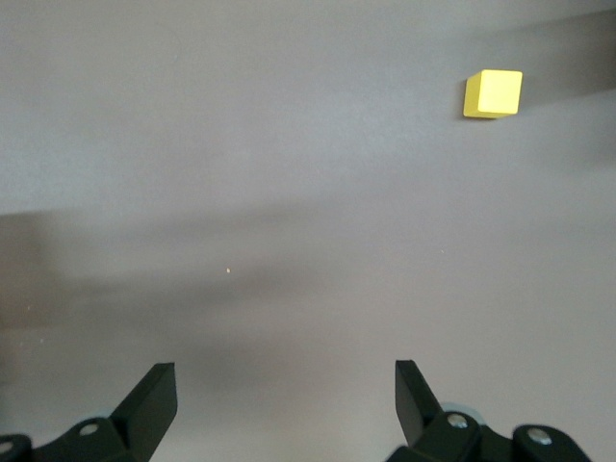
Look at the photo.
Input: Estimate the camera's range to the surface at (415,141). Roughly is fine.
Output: 51 centimetres
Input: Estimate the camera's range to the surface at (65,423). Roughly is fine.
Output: 59 centimetres
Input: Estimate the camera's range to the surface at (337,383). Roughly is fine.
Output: 57 centimetres
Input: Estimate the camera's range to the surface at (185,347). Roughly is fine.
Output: 56 centimetres
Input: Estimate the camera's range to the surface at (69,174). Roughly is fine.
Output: 52 centimetres
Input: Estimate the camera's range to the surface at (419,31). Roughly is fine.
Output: 48 centimetres
